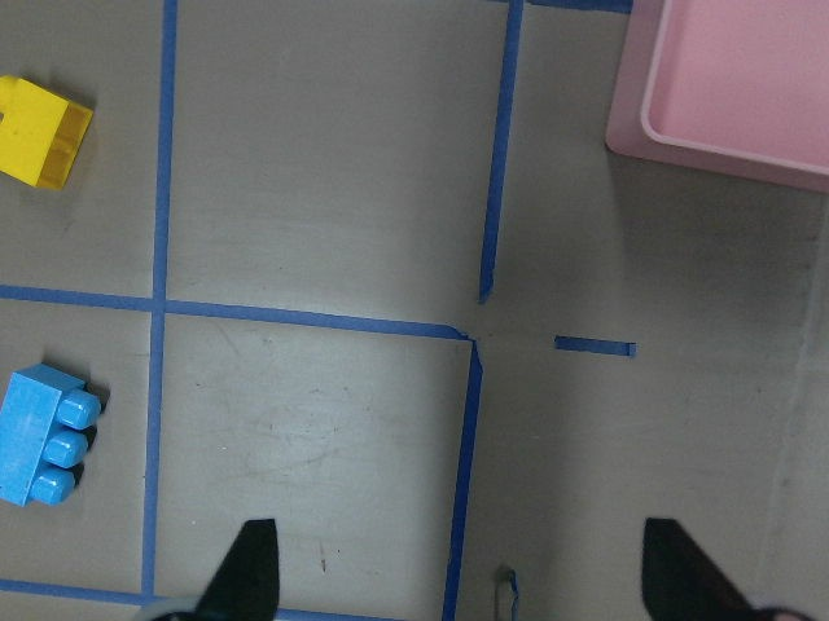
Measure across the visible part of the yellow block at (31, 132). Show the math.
Actual size ~ 6.4 cm
Edge pixels: (13, 177), (49, 90)
Size in pixels = sqrt((49 - 13)**2 + (177 - 90)**2) = 94 px
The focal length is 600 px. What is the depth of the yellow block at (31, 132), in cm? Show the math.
Distance from the camera = focal length * actual size / size in pixels = 600 * 6.4 / 94 = 40.9 cm
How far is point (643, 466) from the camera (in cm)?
45.9
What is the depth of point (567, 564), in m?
0.470
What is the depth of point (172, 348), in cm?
45.4
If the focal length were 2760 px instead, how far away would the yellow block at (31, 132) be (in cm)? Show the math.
Distance from the camera = focal length * actual size / size in pixels = 2760 * 6.4 / 94 = 187.9 cm
